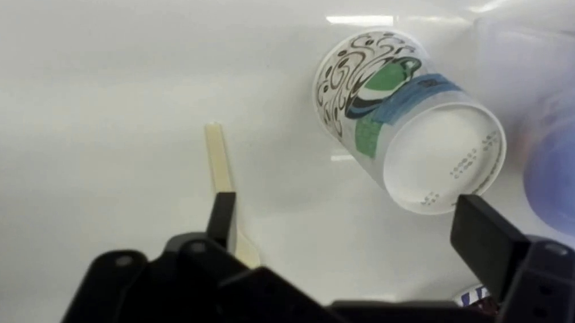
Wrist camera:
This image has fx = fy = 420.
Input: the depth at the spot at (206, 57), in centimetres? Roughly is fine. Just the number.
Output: 28
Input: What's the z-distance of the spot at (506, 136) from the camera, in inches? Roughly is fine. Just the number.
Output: 13
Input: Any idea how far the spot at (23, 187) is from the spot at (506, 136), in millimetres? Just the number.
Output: 371
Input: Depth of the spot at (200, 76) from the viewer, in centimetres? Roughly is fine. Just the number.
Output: 29
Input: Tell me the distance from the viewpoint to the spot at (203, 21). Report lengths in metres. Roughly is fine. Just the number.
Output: 0.27
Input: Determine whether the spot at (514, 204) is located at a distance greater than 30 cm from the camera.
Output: Yes.
